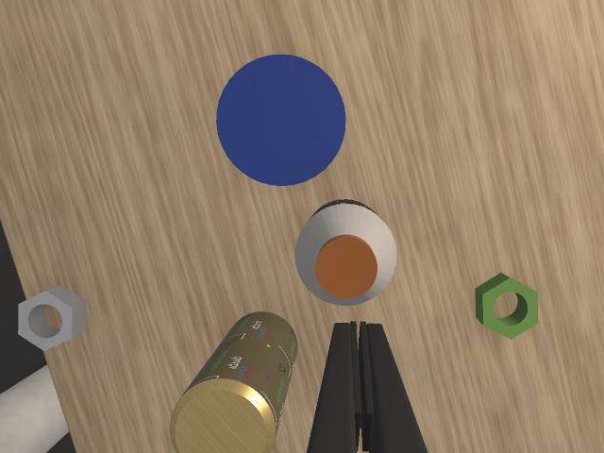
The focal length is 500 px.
Query: From where this photo was taken, how far away is the coaster @ (280, 120)?
A. 14.2 in
B. 27.7 in
Result: A
Query: Of the nut @ (517, 317) and the bottle @ (345, 253), which is a longer way from the camera?
A. the nut
B. the bottle
Result: A
Query: how far between the coaster @ (280, 120) and the point at (209, 265)
A. 3.3 in
B. 4.7 in
Result: B
